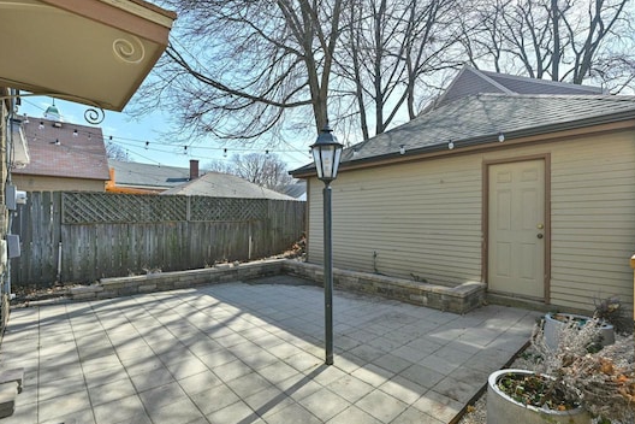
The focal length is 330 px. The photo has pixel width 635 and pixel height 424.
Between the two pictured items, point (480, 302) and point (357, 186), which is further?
point (357, 186)

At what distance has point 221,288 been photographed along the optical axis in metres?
6.02

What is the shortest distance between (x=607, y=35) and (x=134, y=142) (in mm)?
20719

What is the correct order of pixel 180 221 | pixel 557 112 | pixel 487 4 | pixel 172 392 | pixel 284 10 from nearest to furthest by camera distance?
pixel 172 392, pixel 557 112, pixel 180 221, pixel 284 10, pixel 487 4

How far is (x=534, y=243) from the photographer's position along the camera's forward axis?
4.91 m

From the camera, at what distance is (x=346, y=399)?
252 centimetres

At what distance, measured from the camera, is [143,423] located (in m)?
2.17

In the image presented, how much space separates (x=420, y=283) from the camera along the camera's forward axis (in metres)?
5.22

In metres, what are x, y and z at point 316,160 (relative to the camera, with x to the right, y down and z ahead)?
(-0.01, -0.51, 3.25)

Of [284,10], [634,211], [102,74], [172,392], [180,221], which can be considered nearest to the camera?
[102,74]

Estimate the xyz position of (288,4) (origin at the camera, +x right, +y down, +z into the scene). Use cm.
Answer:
(-82, -561, 891)

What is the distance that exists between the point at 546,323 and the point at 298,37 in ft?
28.7

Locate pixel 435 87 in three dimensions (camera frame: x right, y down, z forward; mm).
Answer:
(4803, -5075, 13645)

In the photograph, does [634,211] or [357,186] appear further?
[357,186]

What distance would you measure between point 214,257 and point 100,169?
9205 mm

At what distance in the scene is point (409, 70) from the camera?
13220 mm

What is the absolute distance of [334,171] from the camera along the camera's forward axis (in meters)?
3.24

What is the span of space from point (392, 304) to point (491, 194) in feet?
7.72

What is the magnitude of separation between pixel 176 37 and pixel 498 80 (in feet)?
30.6

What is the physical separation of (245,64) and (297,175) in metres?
3.69

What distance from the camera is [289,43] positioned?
9896 millimetres

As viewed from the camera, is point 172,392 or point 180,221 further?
point 180,221

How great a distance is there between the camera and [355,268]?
7.32 meters
